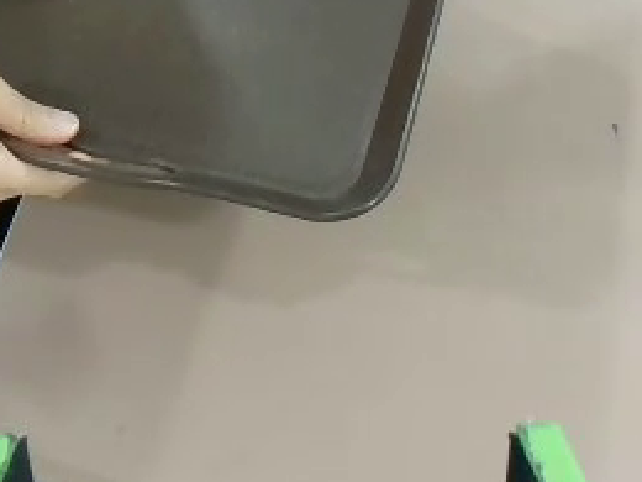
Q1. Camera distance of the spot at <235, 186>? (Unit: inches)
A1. 15.4 inches

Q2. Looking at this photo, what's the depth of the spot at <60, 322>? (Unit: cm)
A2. 57.7 centimetres

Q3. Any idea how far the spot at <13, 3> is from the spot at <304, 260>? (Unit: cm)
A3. 25.3 centimetres

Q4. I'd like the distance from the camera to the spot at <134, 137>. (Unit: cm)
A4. 43.4 centimetres

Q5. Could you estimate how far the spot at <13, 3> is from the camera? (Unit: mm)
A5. 476 millimetres

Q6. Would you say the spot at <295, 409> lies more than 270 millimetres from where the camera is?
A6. yes

